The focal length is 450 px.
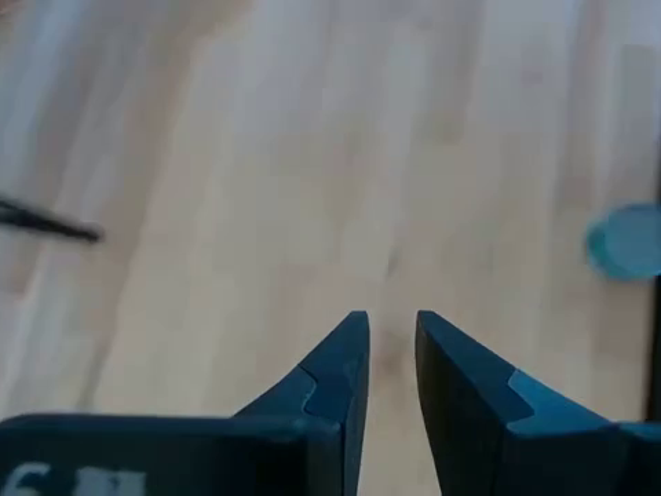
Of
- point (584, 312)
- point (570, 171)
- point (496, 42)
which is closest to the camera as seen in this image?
point (584, 312)

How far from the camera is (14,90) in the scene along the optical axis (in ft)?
1.542

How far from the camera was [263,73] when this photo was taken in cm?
45.3

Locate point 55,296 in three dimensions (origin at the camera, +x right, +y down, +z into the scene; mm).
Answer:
(-258, 46, 425)

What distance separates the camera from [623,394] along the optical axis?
369mm

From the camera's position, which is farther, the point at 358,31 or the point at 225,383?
the point at 358,31

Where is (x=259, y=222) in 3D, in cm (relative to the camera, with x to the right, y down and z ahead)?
(-6.6, -2.4, 42.4)

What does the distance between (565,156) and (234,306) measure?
340mm

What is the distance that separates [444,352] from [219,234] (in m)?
0.368

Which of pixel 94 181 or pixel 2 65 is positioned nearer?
pixel 94 181

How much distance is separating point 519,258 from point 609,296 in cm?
8.5

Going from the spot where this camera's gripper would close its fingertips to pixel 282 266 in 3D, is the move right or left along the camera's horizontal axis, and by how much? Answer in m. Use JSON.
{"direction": "left", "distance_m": 0.058}

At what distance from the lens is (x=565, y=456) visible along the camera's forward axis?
1.70 inches

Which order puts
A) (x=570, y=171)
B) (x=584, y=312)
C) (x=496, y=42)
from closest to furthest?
(x=584, y=312)
(x=570, y=171)
(x=496, y=42)

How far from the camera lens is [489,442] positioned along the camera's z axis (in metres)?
0.061

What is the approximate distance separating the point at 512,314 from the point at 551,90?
0.223m

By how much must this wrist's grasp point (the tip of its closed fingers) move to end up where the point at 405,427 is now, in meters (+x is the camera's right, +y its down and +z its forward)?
(0.050, 0.134, 0.269)

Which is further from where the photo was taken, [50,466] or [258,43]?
[258,43]

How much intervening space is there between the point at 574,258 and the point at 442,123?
0.175m

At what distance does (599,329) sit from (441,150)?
8.47 inches

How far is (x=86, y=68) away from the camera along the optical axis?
46.9cm

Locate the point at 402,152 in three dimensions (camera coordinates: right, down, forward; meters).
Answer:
(0.069, -0.092, 0.426)

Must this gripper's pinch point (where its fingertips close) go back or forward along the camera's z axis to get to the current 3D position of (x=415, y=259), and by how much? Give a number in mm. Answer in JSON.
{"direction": "forward", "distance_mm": 296}

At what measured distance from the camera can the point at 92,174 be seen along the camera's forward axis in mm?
446

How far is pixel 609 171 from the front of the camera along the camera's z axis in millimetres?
407

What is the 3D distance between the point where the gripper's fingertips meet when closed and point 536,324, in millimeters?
327

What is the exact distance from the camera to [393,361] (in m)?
0.389
